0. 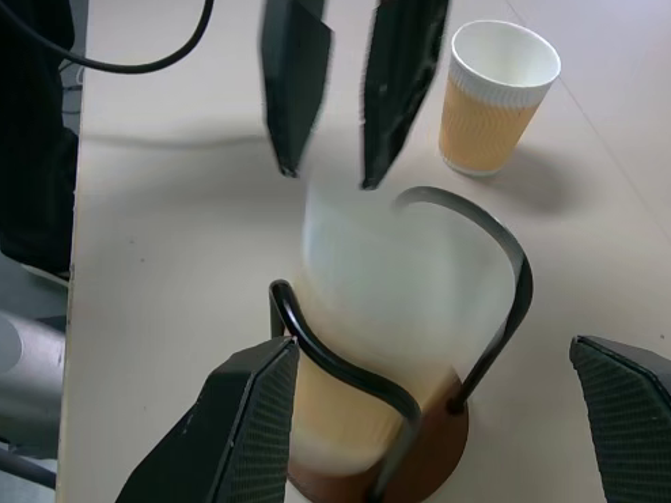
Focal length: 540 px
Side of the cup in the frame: right.
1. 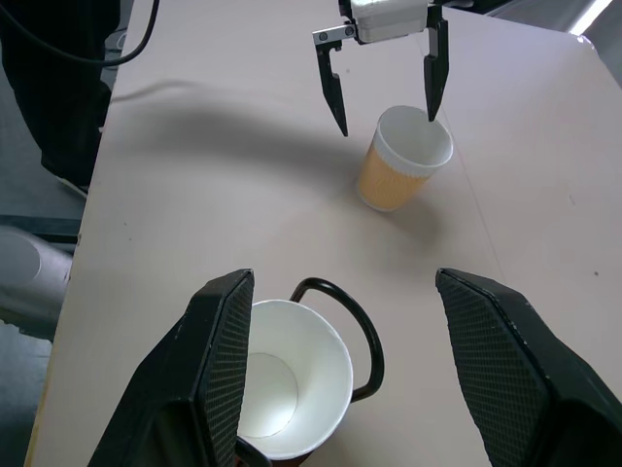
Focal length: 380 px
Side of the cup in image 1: right.
